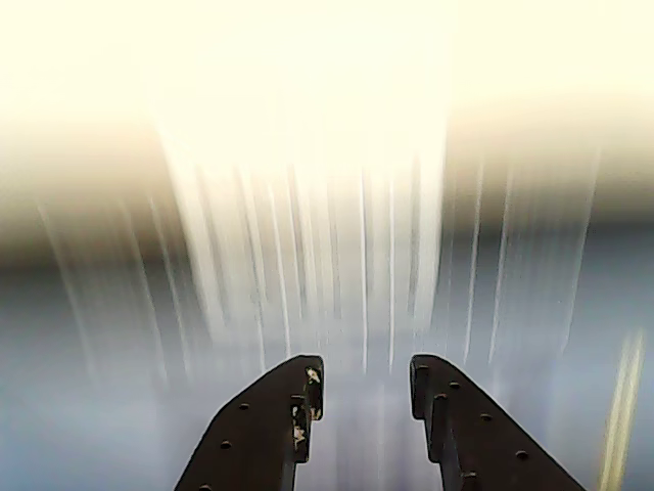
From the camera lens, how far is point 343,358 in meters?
0.289

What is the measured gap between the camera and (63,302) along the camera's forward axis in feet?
0.884

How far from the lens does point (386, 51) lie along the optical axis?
9.26 inches

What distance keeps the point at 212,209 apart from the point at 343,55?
0.079 metres

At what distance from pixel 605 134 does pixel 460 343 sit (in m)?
0.109

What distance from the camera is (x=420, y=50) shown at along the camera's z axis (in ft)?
0.772

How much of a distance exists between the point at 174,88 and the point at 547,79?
135 mm

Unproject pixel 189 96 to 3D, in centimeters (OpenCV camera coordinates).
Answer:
(-5.8, -5.2, 23.8)

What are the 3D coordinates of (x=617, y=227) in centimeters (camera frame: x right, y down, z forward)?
(10.8, -0.6, 26.6)

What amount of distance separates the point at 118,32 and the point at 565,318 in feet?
0.688

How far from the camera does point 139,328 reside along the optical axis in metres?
0.279

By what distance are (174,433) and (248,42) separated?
0.548 ft

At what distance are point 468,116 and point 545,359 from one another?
117 mm

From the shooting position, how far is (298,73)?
9.37 inches

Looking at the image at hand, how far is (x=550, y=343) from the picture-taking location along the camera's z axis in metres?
0.290

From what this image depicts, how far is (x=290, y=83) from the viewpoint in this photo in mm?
241

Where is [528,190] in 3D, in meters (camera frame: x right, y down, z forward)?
(0.071, -0.021, 0.265)

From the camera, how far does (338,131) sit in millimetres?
251
